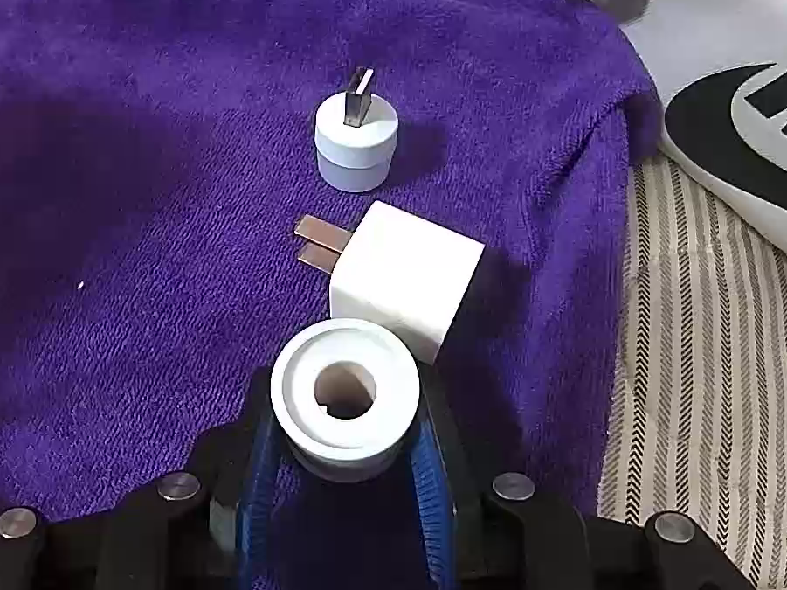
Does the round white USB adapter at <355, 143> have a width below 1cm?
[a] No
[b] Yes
[a]
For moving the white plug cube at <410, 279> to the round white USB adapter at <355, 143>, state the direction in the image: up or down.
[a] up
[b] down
[a]
